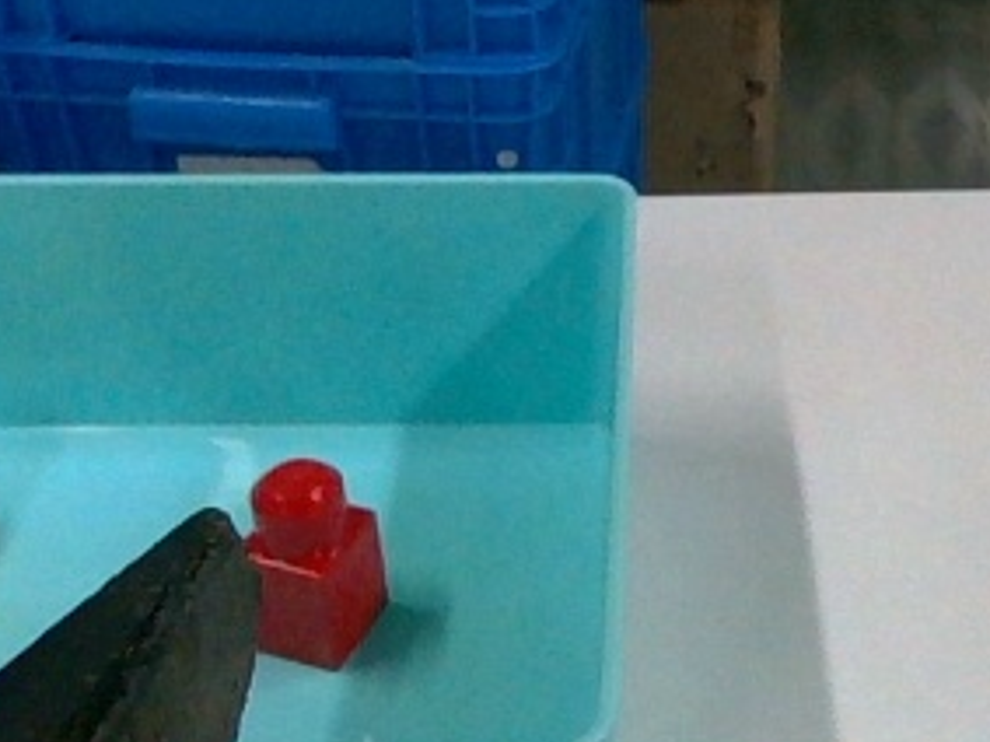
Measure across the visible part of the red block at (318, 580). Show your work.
Actual size ≈ 6.0 cm
Edge pixels: (302, 461), (331, 666)
Size in pixels = √((331 - 302)² + (666 - 461)²) = 207 px
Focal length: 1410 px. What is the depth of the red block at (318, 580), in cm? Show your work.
Distance from the camera = focal length × actual size / size in pixels = 1410 × 6.0 / 207 = 40.9 cm
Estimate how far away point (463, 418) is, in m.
0.50
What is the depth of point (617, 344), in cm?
39.8
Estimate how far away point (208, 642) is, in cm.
9.0
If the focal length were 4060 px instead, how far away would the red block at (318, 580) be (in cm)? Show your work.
Distance from the camera = focal length × actual size / size in pixels = 4060 × 6.0 / 207 = 117.7 cm
